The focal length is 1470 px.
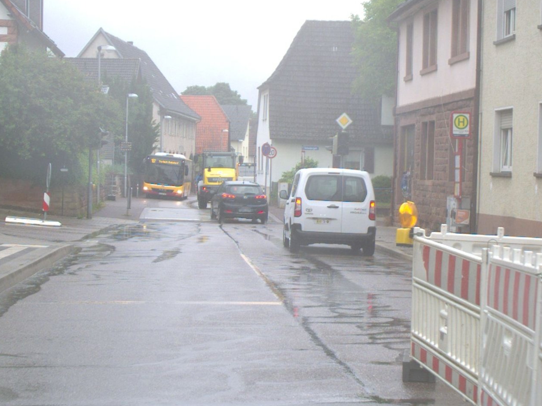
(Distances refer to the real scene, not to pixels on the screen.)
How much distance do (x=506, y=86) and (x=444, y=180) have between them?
7.78 metres

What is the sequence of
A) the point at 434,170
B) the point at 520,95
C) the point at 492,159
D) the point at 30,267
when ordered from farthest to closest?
1. the point at 434,170
2. the point at 492,159
3. the point at 520,95
4. the point at 30,267

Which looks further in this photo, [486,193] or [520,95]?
[486,193]

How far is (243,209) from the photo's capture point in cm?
5069

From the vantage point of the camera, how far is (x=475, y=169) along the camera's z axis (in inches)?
1450

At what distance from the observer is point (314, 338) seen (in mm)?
14173

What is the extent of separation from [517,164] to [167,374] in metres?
22.5

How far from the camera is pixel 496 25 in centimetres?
3405

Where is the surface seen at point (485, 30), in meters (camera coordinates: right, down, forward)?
(5.15, -4.11, 35.55)

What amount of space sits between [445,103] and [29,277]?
20787 millimetres

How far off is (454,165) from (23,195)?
597 inches

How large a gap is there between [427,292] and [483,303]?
5.82 feet

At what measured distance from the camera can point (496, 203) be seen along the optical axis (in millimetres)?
33782

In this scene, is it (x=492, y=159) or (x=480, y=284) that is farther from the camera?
(x=492, y=159)

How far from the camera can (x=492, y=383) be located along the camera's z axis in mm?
8979

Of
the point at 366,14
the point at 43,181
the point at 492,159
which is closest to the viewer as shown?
the point at 492,159

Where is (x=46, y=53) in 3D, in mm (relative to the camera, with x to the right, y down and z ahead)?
(-7036, -4687, 46006)

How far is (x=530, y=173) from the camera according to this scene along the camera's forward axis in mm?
30486

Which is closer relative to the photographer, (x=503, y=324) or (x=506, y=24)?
(x=503, y=324)

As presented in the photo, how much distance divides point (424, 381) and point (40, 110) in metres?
35.2

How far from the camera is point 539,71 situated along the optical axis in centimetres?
2983

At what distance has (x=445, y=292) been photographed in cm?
1015

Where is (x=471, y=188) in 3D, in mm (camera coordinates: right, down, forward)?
(4636, -339, 34329)
